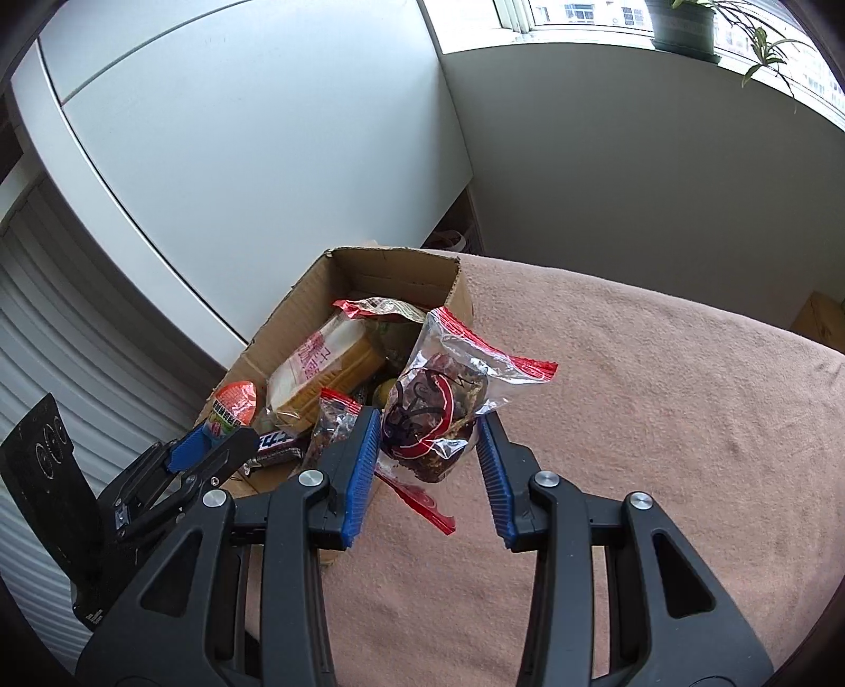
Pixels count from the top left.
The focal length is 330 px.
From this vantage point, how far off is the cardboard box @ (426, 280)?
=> 30.1cm
